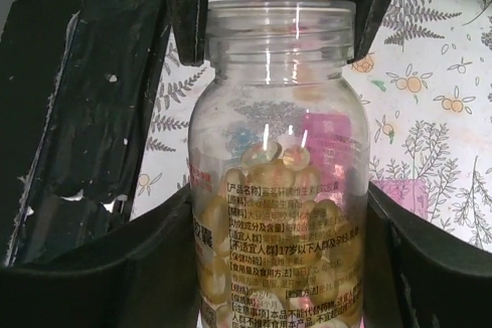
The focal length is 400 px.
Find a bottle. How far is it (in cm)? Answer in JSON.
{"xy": [278, 144], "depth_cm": 9.6}
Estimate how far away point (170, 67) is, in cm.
30.7
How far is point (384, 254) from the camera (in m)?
0.10
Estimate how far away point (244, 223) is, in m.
0.10
